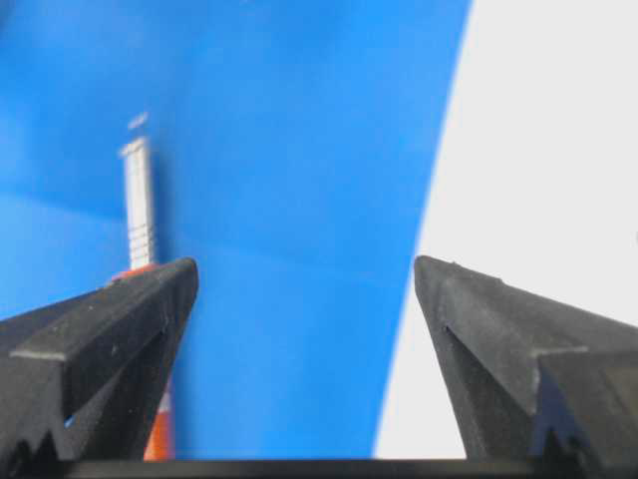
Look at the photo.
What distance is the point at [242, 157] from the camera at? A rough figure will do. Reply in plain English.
It's about 36 cm away.

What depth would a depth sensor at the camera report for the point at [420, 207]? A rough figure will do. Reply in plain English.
36 cm, roughly.

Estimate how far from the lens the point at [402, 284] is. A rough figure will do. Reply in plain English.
The camera is 35 cm from the point at [402, 284].

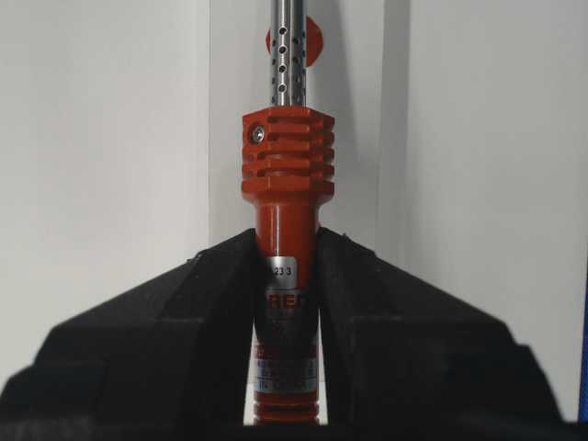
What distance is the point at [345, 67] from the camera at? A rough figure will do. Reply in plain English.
It's about 19 cm away.

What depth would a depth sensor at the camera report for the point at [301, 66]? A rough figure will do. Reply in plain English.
16 cm, roughly.

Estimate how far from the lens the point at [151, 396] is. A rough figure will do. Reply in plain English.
The camera is 7 cm from the point at [151, 396].

